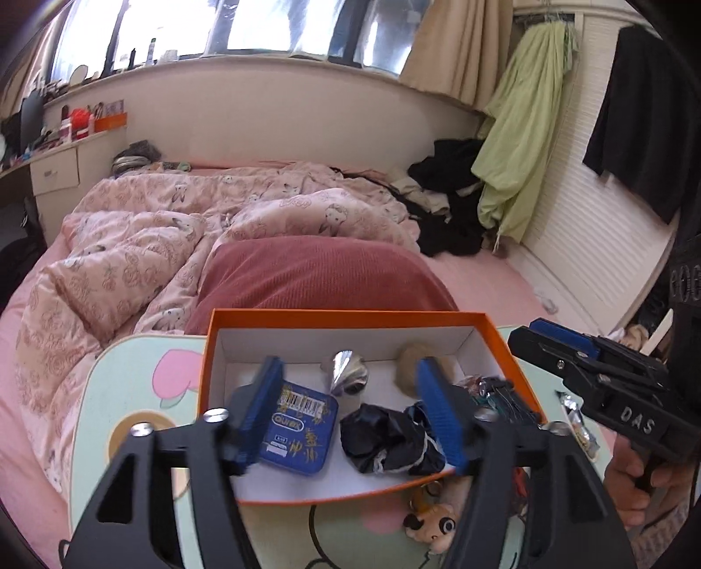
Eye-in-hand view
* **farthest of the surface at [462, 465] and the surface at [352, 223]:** The surface at [352, 223].
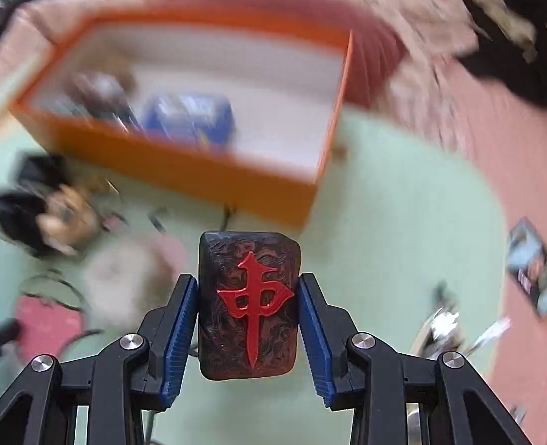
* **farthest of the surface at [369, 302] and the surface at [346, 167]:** The surface at [346, 167].
